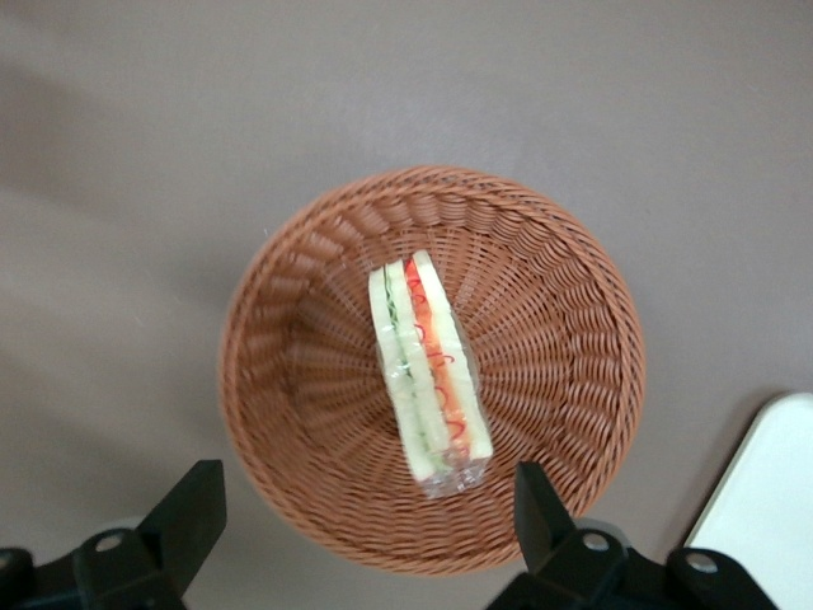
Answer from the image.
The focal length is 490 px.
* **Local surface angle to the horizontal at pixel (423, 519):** 54 degrees
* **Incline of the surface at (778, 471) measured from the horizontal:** 1 degree
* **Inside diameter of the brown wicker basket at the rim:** 27.2 cm
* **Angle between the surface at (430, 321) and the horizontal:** 45 degrees
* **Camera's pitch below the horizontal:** 81 degrees
